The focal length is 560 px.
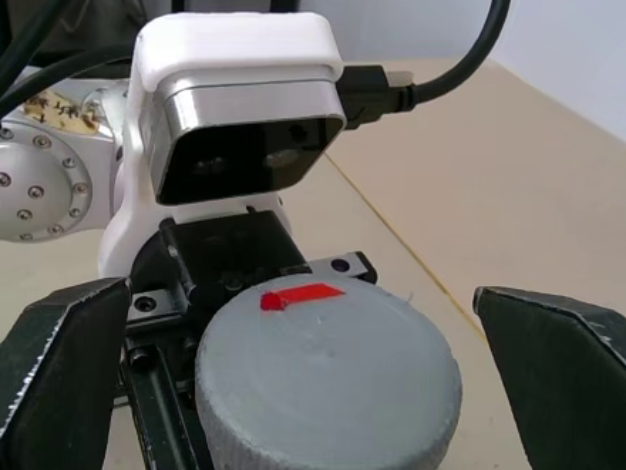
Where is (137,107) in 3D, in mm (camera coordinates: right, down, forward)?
(-41, -30, 128)

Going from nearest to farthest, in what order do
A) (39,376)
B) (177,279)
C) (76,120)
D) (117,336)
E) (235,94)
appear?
(39,376)
(117,336)
(235,94)
(177,279)
(76,120)

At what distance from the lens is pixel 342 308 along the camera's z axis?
116 millimetres

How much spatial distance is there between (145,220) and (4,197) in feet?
0.251

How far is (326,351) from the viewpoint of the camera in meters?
0.107

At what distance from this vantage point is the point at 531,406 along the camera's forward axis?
0.089m

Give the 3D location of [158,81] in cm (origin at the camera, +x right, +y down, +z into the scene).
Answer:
(-3.2, -3.2, 11.5)

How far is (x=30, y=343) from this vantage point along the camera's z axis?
0.065 m

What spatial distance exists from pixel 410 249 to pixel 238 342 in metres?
0.382

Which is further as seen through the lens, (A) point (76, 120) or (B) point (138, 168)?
(A) point (76, 120)

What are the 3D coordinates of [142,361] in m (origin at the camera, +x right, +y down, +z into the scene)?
(-0.043, 0.032, 0.137)

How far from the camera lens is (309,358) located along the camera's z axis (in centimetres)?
10.5

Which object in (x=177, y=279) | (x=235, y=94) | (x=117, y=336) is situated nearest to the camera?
(x=117, y=336)

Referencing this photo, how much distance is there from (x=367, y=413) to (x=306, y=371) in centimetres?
1.3

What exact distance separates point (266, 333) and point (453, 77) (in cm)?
10.2

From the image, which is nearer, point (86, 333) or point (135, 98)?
point (86, 333)

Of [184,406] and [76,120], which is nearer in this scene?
[184,406]

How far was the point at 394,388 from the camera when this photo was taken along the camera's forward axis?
102 mm

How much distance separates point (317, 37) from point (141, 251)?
84 millimetres

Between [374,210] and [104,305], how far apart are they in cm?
44.1

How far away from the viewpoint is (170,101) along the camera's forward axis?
0.114 metres

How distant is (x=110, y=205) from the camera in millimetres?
222

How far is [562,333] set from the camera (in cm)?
8.1
